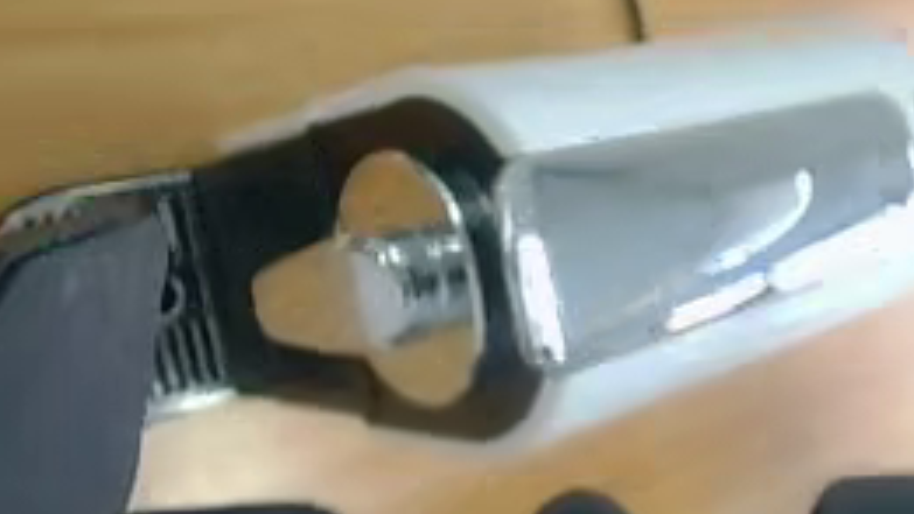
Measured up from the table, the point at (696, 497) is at 0.0 centimetres.
